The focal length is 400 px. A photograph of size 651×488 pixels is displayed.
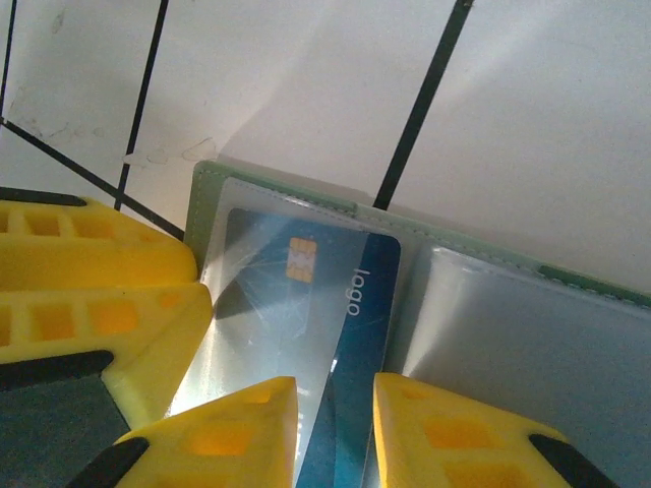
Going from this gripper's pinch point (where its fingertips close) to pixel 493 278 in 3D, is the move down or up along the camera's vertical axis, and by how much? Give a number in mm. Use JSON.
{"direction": "up", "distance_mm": 28}

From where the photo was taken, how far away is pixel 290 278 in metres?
0.107

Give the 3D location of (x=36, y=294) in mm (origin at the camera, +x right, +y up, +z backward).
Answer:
(-65, -10, -89)

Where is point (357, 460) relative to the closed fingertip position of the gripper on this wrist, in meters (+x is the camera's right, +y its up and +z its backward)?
(0.006, -0.019, -0.007)

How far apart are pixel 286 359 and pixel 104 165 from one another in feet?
0.359

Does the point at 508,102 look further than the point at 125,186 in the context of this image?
No

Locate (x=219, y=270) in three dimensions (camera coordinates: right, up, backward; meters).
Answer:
(-0.032, -0.007, -0.121)

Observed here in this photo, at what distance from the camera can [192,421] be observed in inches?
2.75

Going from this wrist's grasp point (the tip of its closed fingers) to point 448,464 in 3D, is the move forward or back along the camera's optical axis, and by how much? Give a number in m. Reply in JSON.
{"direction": "back", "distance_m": 0.036}

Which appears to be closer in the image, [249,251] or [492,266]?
[492,266]

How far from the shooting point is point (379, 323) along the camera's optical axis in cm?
9.5

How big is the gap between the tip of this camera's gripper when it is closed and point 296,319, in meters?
0.023

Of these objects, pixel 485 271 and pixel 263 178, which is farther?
pixel 263 178

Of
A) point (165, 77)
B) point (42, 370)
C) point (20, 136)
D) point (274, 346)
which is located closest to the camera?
point (42, 370)

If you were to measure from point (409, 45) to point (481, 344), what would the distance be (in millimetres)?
71

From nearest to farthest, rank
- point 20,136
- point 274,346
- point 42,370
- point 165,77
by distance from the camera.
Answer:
point 42,370 → point 274,346 → point 165,77 → point 20,136

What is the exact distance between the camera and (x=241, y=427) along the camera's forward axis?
0.070 metres

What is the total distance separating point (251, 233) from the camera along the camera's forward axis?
0.113 meters

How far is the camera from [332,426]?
103mm

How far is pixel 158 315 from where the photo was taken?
10.0 centimetres

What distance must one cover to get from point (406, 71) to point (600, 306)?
0.218ft

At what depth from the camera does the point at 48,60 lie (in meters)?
0.170

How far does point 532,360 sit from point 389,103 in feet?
0.218

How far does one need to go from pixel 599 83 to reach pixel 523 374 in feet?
0.196

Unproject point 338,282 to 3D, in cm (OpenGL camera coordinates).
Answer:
(0.3, -0.8, -10.0)

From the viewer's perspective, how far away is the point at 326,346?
0.335 feet
